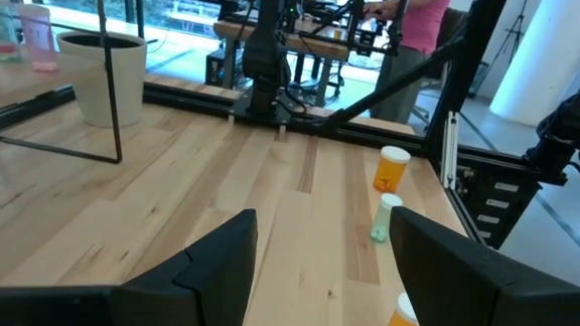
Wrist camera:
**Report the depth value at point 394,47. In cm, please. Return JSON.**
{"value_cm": 184.6}

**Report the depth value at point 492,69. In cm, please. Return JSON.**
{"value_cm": 438.6}

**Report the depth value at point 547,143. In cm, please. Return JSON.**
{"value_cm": 64.7}

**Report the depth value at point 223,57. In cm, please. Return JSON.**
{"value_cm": 256.0}

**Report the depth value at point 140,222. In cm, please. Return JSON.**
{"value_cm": 38.2}

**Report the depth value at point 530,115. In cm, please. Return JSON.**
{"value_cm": 376.6}

